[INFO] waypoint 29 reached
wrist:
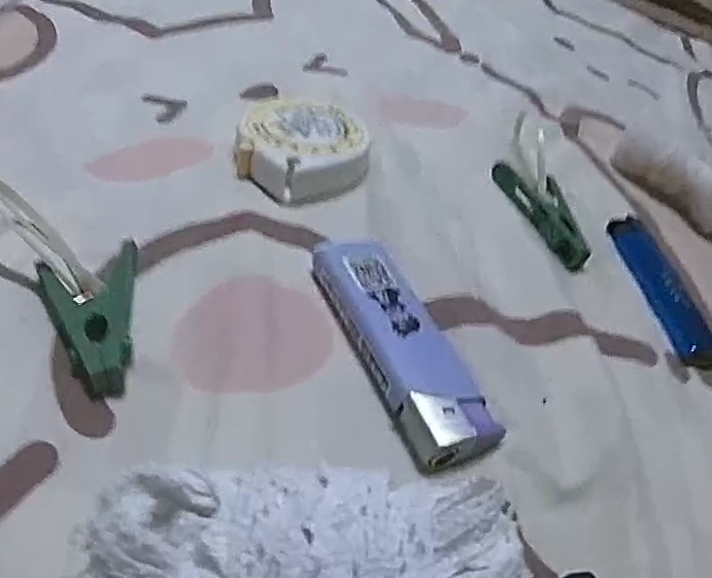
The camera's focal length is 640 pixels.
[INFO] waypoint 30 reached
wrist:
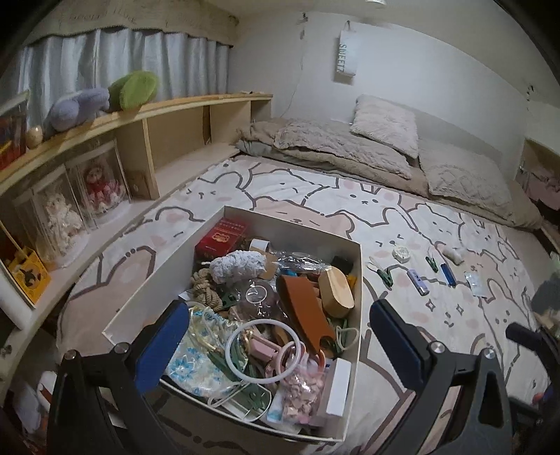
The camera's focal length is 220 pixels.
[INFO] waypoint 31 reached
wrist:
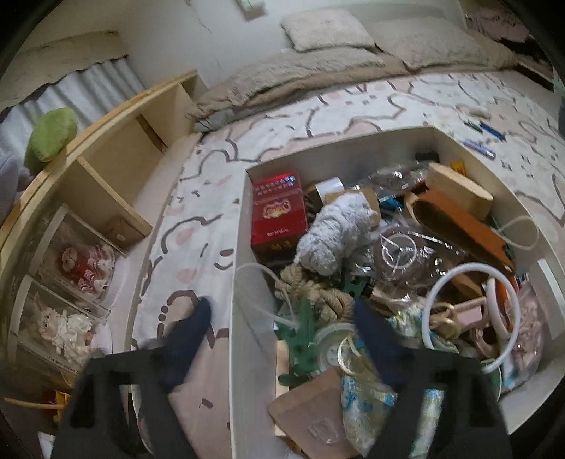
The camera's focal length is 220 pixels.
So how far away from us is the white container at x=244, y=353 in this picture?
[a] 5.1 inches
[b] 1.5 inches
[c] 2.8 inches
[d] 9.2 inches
[a]

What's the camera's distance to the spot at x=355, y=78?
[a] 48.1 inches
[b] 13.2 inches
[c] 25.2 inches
[c]

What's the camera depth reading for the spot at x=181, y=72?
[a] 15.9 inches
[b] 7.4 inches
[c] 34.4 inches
[c]

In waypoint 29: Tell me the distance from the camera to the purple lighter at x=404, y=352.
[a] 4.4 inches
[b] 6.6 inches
[b]

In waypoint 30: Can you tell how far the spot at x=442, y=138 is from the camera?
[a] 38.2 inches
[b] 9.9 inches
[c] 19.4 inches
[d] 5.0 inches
[a]

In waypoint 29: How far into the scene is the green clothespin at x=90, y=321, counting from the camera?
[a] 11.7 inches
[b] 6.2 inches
[b]

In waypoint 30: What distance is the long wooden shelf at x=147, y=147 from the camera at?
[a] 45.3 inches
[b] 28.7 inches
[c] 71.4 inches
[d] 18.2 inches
[d]

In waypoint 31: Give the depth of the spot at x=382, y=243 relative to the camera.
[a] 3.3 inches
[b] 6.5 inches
[b]

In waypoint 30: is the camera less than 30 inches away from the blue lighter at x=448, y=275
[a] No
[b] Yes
[b]

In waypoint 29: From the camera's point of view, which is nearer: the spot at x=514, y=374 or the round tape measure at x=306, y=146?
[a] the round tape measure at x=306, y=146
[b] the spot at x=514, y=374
[b]

